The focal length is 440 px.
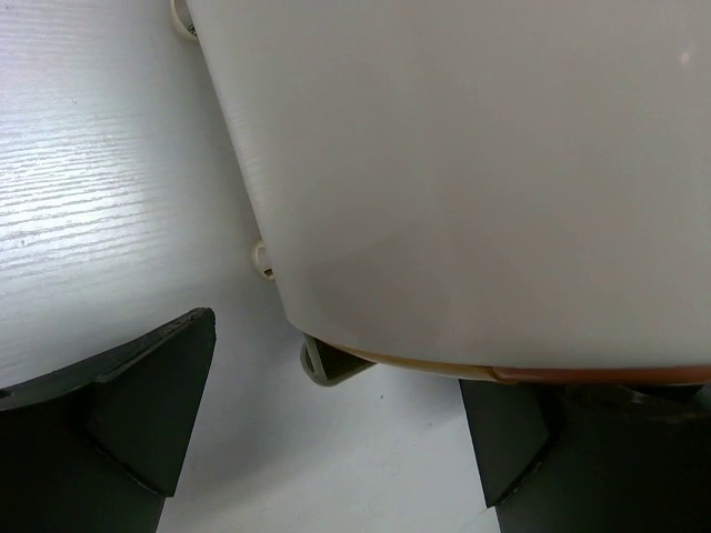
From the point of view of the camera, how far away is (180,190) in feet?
0.72

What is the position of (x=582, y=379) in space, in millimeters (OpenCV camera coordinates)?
(46, 21, 84)

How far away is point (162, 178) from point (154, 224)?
23mm

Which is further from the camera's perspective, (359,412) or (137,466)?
(359,412)

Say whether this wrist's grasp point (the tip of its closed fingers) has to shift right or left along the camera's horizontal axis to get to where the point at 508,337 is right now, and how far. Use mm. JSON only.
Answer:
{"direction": "right", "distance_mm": 38}

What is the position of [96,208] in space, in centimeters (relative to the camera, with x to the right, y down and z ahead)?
(-11.6, -2.9, 20.0)

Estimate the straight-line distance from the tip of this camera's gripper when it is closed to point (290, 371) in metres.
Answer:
0.11

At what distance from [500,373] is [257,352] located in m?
0.17

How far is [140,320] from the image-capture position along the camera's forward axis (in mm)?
210

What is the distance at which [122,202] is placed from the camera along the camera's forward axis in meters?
0.20

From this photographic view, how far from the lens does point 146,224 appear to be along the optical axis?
0.692 feet

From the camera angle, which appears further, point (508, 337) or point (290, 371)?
point (290, 371)

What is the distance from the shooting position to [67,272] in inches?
7.65

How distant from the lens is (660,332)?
0.08 meters

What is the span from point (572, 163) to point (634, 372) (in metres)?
0.04

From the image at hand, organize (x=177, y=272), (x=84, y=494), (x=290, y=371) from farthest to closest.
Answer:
1. (x=290, y=371)
2. (x=177, y=272)
3. (x=84, y=494)

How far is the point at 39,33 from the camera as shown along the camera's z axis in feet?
0.62

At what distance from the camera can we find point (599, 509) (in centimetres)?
6.7

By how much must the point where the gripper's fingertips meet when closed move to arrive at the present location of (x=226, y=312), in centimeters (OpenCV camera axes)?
(-5.9, 0.5, 8.2)

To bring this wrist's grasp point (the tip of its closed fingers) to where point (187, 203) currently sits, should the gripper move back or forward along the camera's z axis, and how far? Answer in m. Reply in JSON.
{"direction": "forward", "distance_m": 0.071}

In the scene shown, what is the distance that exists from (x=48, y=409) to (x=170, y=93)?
188 mm

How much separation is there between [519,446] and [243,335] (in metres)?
0.17

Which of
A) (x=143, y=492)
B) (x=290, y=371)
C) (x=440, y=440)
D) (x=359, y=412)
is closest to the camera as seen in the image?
(x=143, y=492)

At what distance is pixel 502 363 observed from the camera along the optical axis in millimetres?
91

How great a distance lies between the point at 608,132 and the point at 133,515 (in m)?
0.12

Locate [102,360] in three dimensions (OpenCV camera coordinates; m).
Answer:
(-0.055, 0.020, 0.098)

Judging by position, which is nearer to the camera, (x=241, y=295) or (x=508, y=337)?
(x=508, y=337)
